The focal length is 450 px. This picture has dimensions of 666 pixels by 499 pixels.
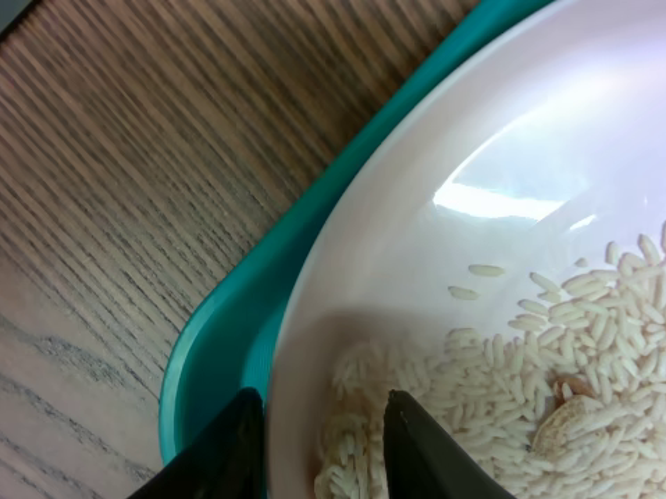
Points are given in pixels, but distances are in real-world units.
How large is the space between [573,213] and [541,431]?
0.05 metres

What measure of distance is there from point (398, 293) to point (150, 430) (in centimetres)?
7.5

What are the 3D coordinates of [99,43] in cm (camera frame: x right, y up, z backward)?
(-5.2, 4.6, -9.8)

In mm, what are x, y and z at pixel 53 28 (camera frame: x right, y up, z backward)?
(-62, 49, -98)

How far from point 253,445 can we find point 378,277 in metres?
0.04

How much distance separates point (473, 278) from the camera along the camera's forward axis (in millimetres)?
94

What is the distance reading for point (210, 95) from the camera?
0.327 ft

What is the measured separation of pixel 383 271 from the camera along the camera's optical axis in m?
0.09

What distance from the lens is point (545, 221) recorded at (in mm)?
92

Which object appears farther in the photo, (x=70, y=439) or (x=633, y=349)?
(x=70, y=439)

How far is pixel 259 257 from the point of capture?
8.9 cm

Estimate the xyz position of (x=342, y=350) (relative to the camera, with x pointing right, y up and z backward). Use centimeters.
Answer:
(0.2, -2.1, -9.6)

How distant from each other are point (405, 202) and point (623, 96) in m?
0.04

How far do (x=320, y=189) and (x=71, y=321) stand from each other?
74 millimetres

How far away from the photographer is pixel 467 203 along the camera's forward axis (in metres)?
0.09

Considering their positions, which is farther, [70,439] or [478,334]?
[70,439]

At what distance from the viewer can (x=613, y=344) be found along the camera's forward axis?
0.314ft

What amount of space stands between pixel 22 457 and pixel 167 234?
0.251ft

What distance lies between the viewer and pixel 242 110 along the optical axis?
0.328 ft

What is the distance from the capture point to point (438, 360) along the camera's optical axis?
0.10 m
